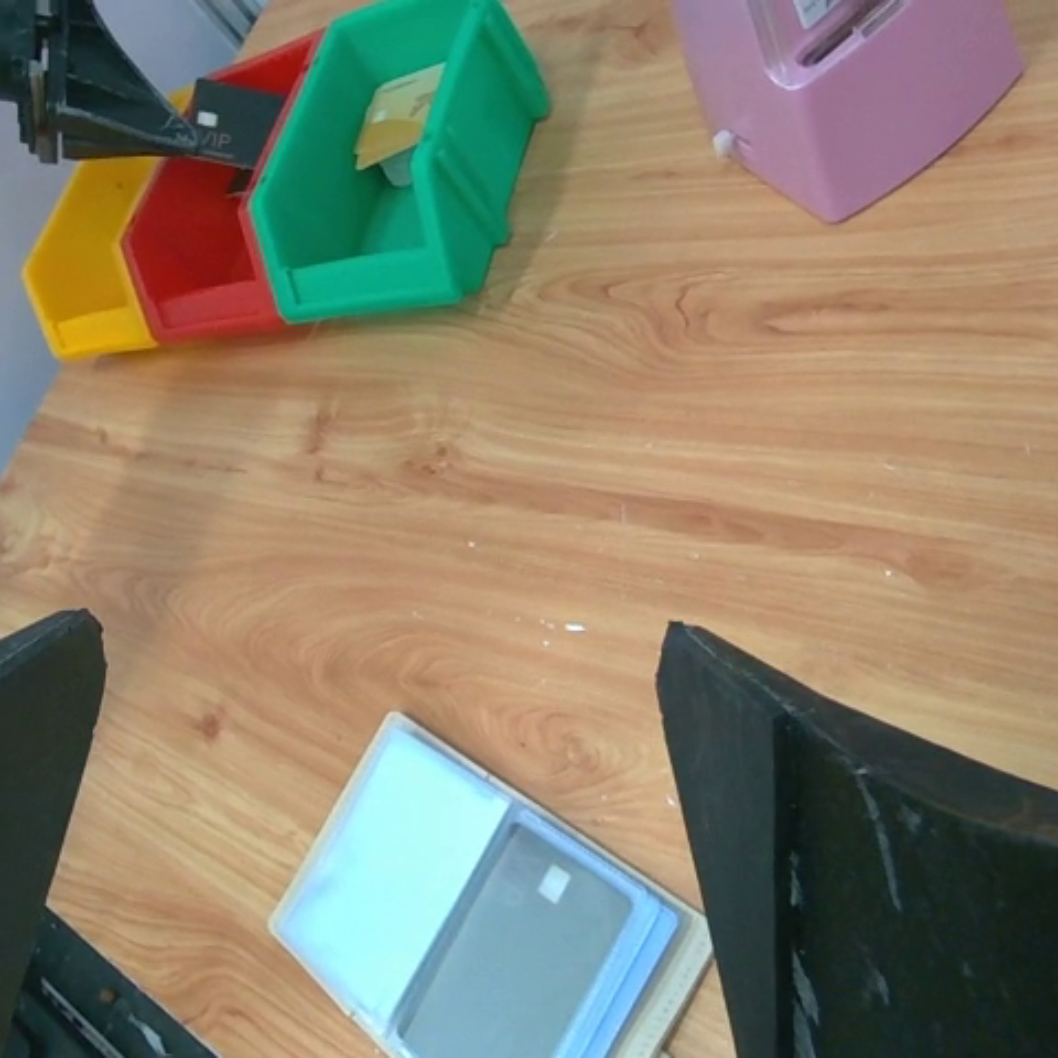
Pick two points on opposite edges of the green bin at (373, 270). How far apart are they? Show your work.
True span ~ 13.6 cm
Edge pixels: (282, 125), (509, 198)
Apparent span = sqrt((509 - 282)**2 + (198 - 125)**2) = 238 px
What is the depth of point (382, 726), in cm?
39.9
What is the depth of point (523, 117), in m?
0.518
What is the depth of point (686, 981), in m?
0.292
